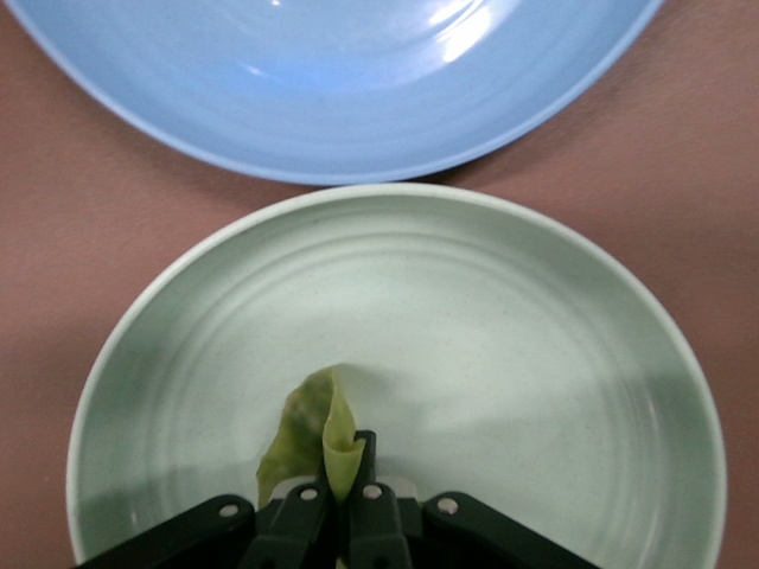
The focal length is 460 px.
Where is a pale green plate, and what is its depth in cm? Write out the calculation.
Position in the image: (534, 357)
Opposite edges: (92, 371), (705, 379)
Size in the image = √((705 - 92)² + (379 - 371)²) = 613 px
True size ≈ 17.7 cm
Distance from the camera = focal length · true size / size in the image = 460 · 17.7 / 613 = 13.3 cm
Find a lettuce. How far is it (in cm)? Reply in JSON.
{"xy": [311, 433], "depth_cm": 14.3}
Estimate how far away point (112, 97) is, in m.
0.122
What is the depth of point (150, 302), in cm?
13.4
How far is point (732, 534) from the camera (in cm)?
16.6
